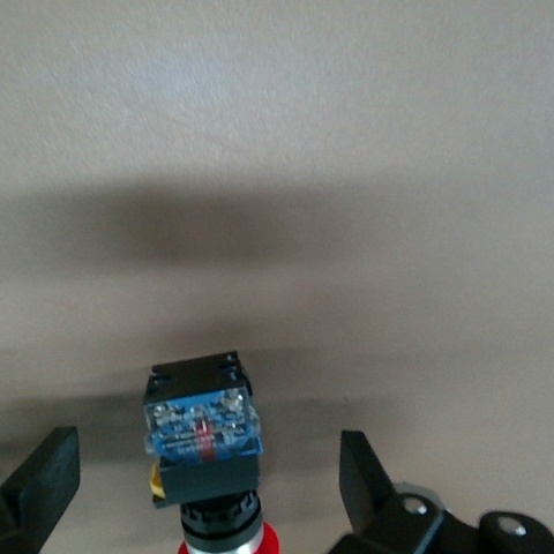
Q: Where along the depth axis is the red button at [206, 444], counting from the camera?
[A] 3 centimetres
[B] 2 centimetres
[C] 7 centimetres
[D] 14 centimetres
A: D
